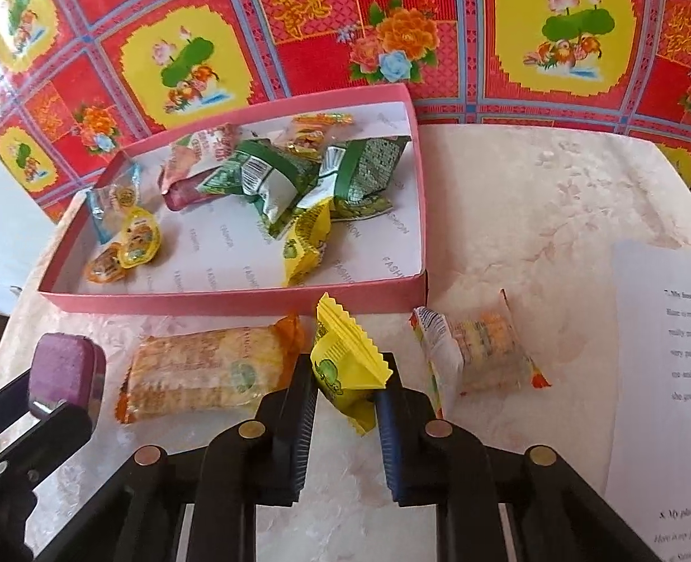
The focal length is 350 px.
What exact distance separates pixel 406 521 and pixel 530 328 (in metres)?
0.10

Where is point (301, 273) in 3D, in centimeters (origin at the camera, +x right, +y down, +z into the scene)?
(-2.2, -0.4, 17.0)

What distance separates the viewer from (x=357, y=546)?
107 mm

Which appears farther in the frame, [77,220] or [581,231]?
[77,220]

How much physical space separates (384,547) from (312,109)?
0.28m

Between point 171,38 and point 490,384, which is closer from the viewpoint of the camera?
point 490,384

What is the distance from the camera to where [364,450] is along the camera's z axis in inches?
5.07

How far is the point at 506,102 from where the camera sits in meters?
0.22

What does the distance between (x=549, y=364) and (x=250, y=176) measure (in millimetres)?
183

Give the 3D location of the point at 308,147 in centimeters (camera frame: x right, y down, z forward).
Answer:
(-2.4, -8.6, 20.9)

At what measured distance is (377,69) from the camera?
213 millimetres

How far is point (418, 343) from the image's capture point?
5.94 inches

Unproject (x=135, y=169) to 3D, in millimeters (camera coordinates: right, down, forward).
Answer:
(-171, -89, 231)

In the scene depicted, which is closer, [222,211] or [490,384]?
[490,384]

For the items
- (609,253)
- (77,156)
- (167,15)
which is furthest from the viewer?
(77,156)

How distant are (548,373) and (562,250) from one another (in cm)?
6.9

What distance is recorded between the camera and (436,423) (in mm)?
81

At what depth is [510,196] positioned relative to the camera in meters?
0.18

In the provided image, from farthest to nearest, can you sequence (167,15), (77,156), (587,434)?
(77,156), (167,15), (587,434)

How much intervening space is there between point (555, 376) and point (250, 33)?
27.8 cm

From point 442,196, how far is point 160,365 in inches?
7.10

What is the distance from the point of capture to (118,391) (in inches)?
6.51

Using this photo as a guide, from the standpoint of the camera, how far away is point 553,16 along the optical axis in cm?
14.6
